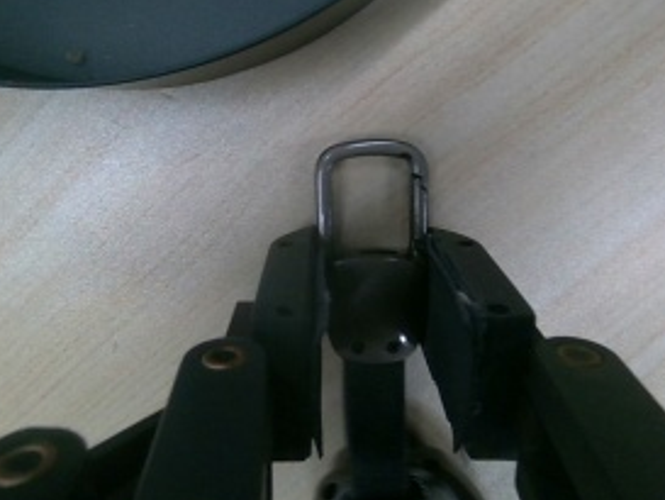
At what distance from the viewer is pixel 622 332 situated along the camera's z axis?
115 millimetres

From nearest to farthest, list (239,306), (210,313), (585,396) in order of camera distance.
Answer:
1. (585,396)
2. (239,306)
3. (210,313)

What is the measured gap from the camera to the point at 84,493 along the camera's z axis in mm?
57

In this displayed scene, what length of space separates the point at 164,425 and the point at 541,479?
1.93 inches

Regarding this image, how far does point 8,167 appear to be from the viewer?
10.1 cm

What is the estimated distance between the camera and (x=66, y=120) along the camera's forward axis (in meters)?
0.099

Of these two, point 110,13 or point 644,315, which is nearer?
point 110,13

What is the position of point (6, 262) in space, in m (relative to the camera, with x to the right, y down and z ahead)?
(-0.067, 0.002, 0.107)

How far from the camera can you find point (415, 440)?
0.102m

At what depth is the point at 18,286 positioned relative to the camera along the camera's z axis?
0.355ft

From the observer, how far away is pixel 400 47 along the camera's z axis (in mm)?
98

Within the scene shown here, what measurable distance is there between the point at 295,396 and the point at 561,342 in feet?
0.122

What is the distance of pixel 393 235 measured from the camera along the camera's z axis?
0.102 metres

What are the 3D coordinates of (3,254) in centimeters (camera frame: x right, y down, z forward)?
(-6.7, 0.1, 10.6)

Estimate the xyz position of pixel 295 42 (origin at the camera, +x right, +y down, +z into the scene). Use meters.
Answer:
(-0.006, -0.034, 0.086)

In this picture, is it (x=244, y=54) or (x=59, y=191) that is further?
(x=59, y=191)

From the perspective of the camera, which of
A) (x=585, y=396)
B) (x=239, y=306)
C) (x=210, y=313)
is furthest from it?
(x=210, y=313)

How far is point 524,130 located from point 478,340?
50mm

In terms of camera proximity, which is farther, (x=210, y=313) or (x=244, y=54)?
(x=210, y=313)

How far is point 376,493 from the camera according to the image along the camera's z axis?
93 millimetres

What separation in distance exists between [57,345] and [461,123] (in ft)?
0.314

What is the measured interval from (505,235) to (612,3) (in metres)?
0.047
